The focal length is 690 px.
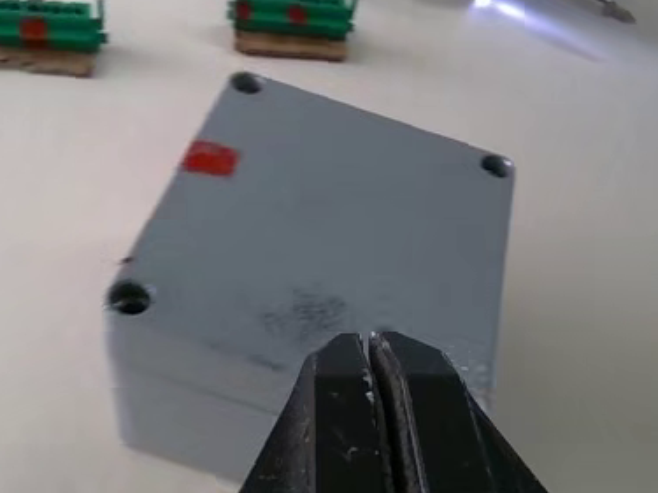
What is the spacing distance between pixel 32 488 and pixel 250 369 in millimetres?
70

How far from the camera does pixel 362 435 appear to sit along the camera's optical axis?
0.068 metres

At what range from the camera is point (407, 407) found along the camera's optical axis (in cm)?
7.2

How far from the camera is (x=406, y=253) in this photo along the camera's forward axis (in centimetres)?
14.8

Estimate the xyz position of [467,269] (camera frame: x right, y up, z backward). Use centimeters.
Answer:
(2.9, -0.5, -14.9)

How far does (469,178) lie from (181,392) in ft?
0.274

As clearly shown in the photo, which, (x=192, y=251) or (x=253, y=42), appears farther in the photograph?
(x=253, y=42)

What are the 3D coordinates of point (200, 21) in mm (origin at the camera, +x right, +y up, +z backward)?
(-51, 89, -283)

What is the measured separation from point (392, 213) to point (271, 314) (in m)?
0.041

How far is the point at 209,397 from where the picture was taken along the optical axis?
13.5cm

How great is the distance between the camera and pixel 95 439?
0.165m

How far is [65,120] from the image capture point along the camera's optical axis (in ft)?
0.764

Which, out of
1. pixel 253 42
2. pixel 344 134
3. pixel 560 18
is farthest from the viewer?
pixel 560 18

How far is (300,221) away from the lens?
0.485ft

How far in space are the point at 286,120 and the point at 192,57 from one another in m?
0.115

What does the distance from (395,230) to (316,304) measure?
0.093 ft

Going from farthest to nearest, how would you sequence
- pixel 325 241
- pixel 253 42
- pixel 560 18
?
1. pixel 560 18
2. pixel 253 42
3. pixel 325 241

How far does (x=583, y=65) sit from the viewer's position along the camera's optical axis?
321 millimetres

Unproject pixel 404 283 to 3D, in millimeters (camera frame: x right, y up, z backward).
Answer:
(15, -8, -142)

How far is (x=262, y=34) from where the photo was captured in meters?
0.278

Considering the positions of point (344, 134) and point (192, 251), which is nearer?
point (192, 251)

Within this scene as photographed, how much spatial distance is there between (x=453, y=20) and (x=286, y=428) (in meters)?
0.283

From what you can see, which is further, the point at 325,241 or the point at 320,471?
the point at 325,241
